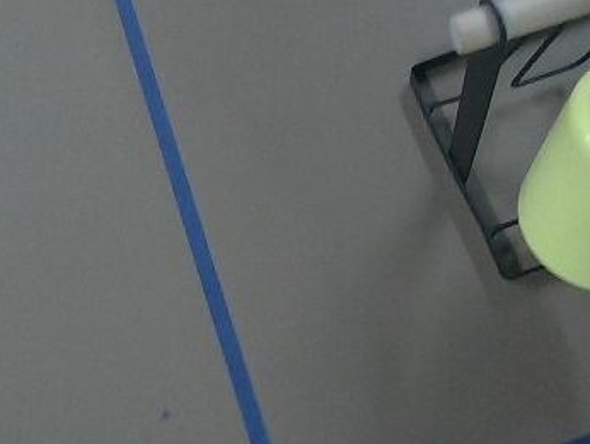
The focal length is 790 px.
- the point at (495, 386) depth value: 0.426 m
- the point at (33, 55) distance to camera: 0.497 m
- the point at (188, 142) depth estimate: 0.474 m
- Distance (the point at (495, 386), the point at (442, 429)): 0.036 m
- real distance the point at (166, 427) to the point at (12, 146): 0.192 m
- range to the point at (442, 429): 0.424 m
